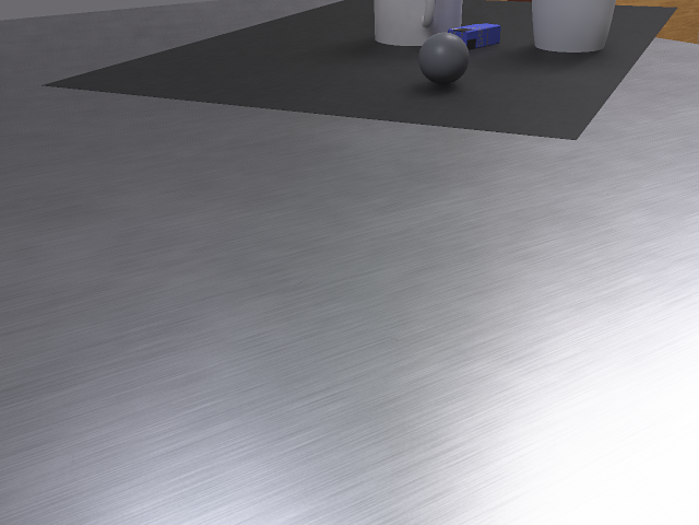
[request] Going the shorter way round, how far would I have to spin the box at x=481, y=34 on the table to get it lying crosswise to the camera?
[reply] 44°
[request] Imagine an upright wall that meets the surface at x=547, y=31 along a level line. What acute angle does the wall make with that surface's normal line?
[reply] 82°
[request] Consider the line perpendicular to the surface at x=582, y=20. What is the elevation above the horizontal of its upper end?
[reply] 7°
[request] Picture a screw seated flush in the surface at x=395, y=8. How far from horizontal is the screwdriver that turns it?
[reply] 1°
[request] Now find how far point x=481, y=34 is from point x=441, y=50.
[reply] 0.184 metres
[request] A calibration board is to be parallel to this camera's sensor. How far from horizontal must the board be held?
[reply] 65°
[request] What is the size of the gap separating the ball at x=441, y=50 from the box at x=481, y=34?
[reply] 0.127 metres
